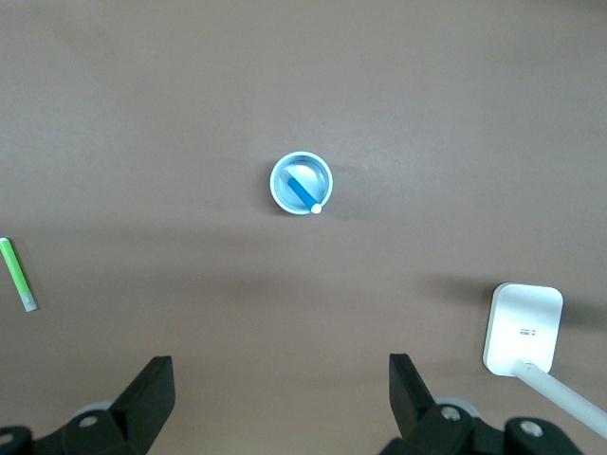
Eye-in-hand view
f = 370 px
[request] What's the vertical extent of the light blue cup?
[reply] about 11 centimetres
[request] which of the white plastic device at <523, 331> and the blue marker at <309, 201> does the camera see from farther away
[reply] the white plastic device
